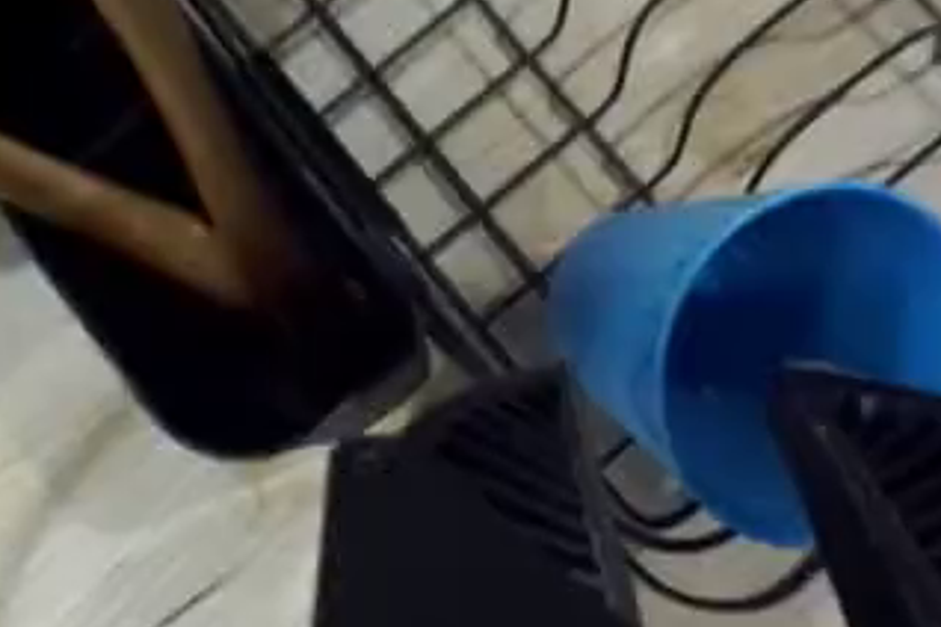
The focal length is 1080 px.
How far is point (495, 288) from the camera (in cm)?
33.2
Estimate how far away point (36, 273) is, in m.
0.333
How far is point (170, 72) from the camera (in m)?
0.208
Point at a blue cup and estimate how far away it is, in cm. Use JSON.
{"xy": [726, 320], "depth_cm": 27.7}
